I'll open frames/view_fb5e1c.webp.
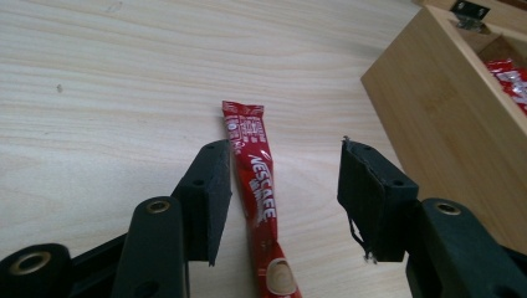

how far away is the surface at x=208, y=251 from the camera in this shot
The depth is 7.7cm.
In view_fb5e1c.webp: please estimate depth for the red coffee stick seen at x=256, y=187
Somewhere near 13.7cm.
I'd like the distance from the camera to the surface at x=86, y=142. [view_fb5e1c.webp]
I'd say 13.3cm.
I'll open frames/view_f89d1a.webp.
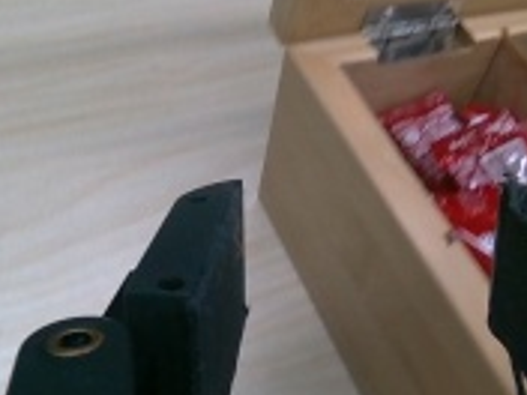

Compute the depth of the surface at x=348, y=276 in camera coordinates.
That's 19.7cm.
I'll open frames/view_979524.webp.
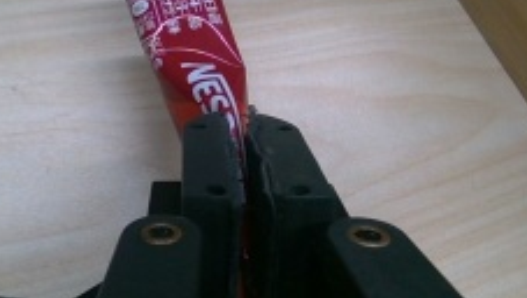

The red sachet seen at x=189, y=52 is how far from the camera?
About 10.7cm.
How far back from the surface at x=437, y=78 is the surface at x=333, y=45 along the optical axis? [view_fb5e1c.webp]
It's 8.3cm farther away.
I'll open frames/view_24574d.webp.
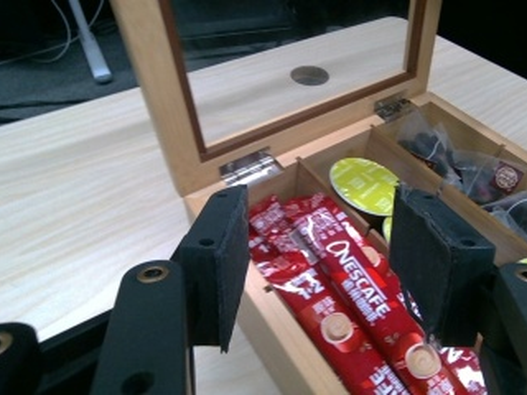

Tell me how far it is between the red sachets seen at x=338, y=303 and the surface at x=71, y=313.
I'd say 18.4cm.
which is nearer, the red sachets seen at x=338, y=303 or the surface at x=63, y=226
The nearer one is the red sachets seen at x=338, y=303.
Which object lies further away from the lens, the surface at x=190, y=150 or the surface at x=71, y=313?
It's the surface at x=71, y=313.
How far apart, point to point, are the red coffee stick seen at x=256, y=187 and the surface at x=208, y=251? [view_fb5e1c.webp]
approx 6.1cm
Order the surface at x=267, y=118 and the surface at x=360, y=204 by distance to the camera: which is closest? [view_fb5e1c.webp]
Pretty sure it's the surface at x=360, y=204.
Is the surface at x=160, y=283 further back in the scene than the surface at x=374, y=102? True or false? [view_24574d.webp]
false
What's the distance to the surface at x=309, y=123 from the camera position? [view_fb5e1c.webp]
19.3cm or so.
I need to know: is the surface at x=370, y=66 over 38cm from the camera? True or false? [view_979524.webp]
false
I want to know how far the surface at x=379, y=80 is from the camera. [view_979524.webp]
It's roughly 16.6cm from the lens.
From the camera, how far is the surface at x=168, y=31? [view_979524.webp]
The depth is 11.0cm.
